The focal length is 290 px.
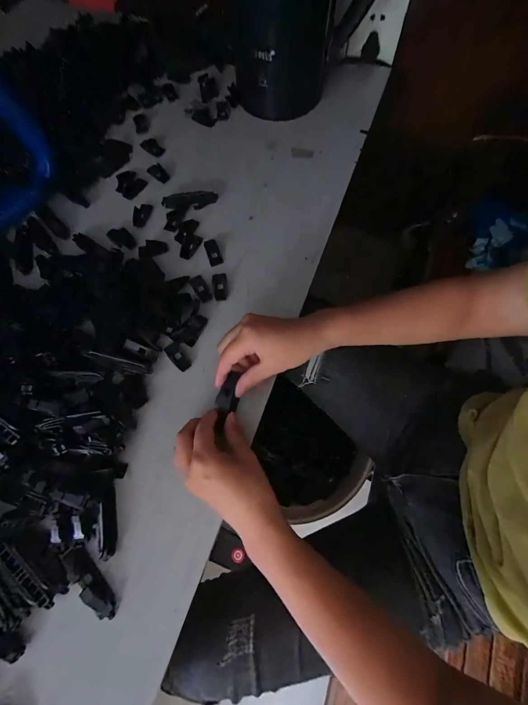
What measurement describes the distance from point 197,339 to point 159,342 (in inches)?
1.84

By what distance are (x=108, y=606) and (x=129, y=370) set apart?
23.5 cm

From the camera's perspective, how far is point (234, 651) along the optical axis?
1.029 feet

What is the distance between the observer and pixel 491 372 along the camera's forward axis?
0.478m

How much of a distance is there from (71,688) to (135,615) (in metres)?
0.078

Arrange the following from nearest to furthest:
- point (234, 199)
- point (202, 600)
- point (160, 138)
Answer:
point (202, 600) → point (234, 199) → point (160, 138)

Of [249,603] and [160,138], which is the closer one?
[249,603]

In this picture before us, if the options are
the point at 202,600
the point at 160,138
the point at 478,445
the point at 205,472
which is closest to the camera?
the point at 205,472

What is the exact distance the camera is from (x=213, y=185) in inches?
17.15

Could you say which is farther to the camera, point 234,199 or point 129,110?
point 129,110

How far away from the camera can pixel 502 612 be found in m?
0.293

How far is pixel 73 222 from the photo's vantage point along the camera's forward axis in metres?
0.439

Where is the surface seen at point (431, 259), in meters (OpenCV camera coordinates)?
(0.401, -0.222, 0.704)

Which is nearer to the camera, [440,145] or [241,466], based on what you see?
[241,466]

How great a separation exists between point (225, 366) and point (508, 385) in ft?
1.492

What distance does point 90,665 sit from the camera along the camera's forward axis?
0.281 metres

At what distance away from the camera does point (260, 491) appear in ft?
0.905

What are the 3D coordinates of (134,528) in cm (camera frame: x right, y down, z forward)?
(-13.8, 18.7, 31.3)

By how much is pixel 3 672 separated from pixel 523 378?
71.6 cm

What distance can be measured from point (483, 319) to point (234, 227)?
1.087 feet

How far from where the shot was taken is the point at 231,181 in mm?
443

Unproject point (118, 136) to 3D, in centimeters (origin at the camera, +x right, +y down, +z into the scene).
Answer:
(-23.9, -35.4, 48.4)

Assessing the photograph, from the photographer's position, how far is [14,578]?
0.290m
